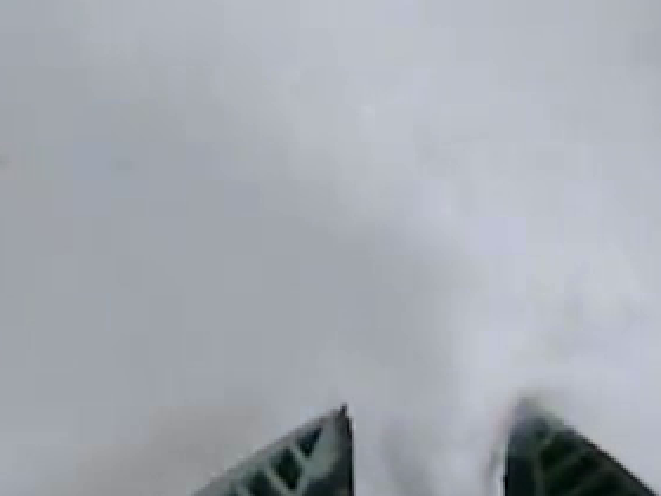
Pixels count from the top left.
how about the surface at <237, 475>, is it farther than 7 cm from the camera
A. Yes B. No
A
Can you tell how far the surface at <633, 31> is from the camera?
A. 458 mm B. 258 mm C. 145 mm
C
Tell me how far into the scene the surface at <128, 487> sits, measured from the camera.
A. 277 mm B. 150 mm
B
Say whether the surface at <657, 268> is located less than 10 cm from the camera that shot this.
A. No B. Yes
A
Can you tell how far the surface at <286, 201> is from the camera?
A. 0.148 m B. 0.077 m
A
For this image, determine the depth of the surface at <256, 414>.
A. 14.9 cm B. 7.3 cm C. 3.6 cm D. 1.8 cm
A
